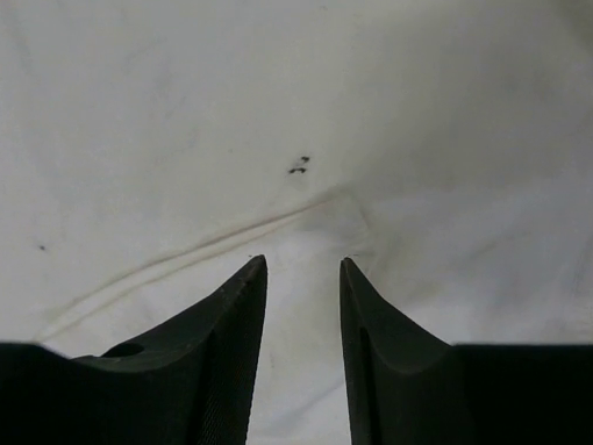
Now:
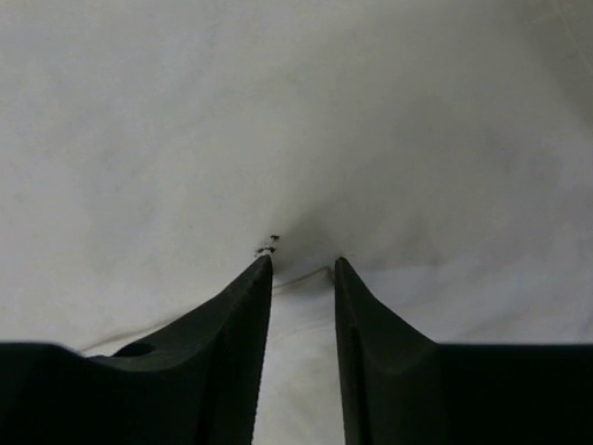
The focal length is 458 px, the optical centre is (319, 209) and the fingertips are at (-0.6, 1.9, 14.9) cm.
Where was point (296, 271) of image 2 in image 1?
[323, 190]
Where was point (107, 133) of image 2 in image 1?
[163, 62]
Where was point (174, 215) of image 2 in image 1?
[217, 140]
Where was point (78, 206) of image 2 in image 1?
[134, 132]
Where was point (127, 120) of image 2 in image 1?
[180, 50]
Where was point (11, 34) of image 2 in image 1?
out of view
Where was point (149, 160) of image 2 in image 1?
[197, 88]
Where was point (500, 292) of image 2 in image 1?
[508, 209]
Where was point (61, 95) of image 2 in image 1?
[125, 28]
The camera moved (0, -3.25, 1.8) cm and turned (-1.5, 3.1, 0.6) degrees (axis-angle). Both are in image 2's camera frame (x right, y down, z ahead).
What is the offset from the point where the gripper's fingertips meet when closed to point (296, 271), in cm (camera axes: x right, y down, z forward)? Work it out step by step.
Same point in image 1: (323, 190)
Lens distortion: small
Without the rotation = (323, 190) rotated by (1.5, -3.1, -0.6) degrees = (298, 178)
Shift in y = 178 - 271 = -93 px
Pixels from centre = 178 - 209 = -31 px
Depth = (focal length × move down - pixels from centre × move ahead) / shift = (458 × (-3.25) - (-31) × 1.8) / (-93) = (-1488.5 - (-55.8)) / (-93) = -1432.7 / (-93) = 15.4 cm
Right of the camera = (x - centre x) × depth / focal length = (296 - 319) × 15.4 / 458 = -0.8 cm
Down from the camera = (y - centre y) × depth / focal length = (271 - 209) × 15.4 / 458 = 2.1 cm
From the fingertips = (right, down, depth) - fingertips = (-0.8, 2.1, 15.4) - (-0.6, 1.9, 14.9) = (-0.2, 0.2, 0.5) cm
Between the fingers? yes
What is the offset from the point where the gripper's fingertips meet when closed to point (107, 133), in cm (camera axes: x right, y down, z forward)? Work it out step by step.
Same point in image 1: (163, 62)
Lens distortion: small
Without the rotation = (163, 62) rotated by (1.5, -3.1, -0.6) degrees = (132, 47)
Shift in y = 47 - 133 = -86 px
Pixels from centre = 47 - 209 = -162 px
Depth = (focal length × move down - pixels from centre × move ahead) / shift = (458 × (-3.25) - (-162) × 1.8) / (-86) = (-1488.5 - (-291.6)) / (-86) = -1196.9 / (-86) = 13.9 cm
Right of the camera = (x - centre x) × depth / focal length = (107 - 319) × 13.9 / 458 = -6.4 cm
Down from the camera = (y - centre y) × depth / focal length = (133 - 209) × 13.9 / 458 = -2.3 cm
From the fingertips = (right, down, depth) - fingertips = (-6.4, -2.3, 13.9) - (-0.6, 1.9, 14.9) = (-5.8, -4.2, -1.0) cm
Between the fingers? no
